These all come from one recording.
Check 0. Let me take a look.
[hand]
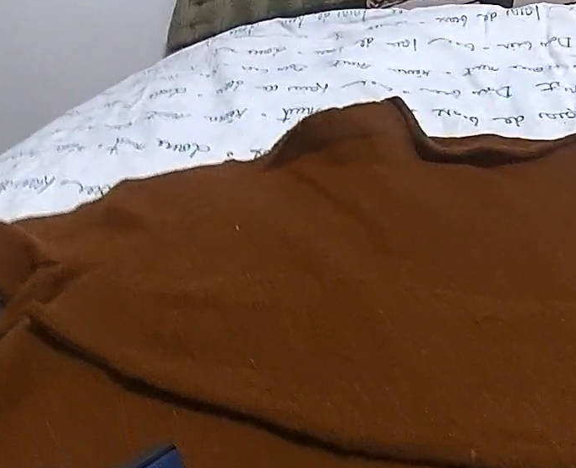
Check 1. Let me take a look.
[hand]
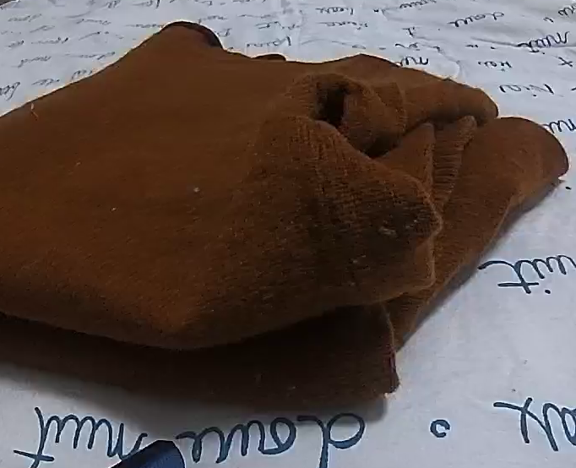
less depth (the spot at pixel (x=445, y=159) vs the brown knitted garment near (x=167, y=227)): The brown knitted garment near (x=167, y=227).
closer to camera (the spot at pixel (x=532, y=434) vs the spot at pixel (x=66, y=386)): The spot at pixel (x=532, y=434).
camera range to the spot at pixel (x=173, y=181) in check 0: 43 centimetres.
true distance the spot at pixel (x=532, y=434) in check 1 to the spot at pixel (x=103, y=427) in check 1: 11 centimetres.
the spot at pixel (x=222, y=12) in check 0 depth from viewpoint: 124 centimetres.
